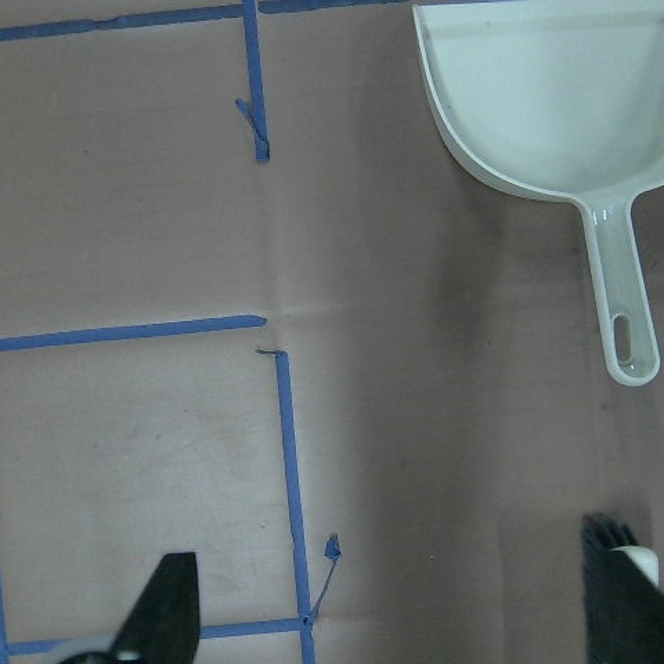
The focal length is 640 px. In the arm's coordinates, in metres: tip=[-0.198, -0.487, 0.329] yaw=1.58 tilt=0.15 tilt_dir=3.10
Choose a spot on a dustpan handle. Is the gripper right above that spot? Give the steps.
Dustpan handle: at (617, 280)
Spot straight below the gripper: (367, 424)
Offset right in the image ≈ 0.165 m
Offset up in the image ≈ 0.099 m
Image right, in the arm's axes = (cos(yaw), sin(yaw)) = (cos(1.58), sin(1.58)) = (-0.009, 1.000)
Image up, in the arm's axes = (-sin(yaw), cos(yaw)) = (-1.000, -0.009)
Move = offset right × image right + offset up × image up = 0.165 × (-0.009, 1.000) + 0.099 × (-1.000, -0.009) = (-0.100, 0.164) m
Goal = tip + move = (-0.198, -0.487) + (-0.100, 0.164) = (-0.298, -0.323) m
Distance to move = √((-0.100)² + 0.164²) = 0.192 m
Lined up (within 0.02 m)? 0.192 ≥ 0.02, so no
